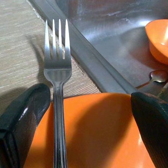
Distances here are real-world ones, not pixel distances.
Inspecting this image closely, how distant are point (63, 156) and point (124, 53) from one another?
409 millimetres

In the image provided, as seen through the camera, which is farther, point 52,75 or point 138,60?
point 138,60

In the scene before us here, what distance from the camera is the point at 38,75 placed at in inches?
5.44

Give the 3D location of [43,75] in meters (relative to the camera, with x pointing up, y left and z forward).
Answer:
(0.008, 0.041, 0.139)

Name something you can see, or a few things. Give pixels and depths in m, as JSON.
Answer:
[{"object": "fork", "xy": [57, 91], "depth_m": 0.109}]

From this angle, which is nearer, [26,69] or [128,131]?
[128,131]

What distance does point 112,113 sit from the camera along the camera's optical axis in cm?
10.7

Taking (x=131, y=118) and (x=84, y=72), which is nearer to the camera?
(x=131, y=118)

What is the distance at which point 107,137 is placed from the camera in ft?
0.33

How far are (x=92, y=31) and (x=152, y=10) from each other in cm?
24.0

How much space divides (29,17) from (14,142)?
18.2cm

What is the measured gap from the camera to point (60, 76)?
122 millimetres

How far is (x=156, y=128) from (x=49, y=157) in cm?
6.3

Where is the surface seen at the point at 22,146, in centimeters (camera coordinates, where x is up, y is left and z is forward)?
(-3.1, 3.0, 6.6)

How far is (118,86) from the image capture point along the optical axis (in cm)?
14.7

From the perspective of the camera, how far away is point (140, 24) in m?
0.51

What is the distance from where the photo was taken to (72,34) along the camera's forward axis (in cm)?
18.3

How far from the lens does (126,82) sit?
0.499 ft
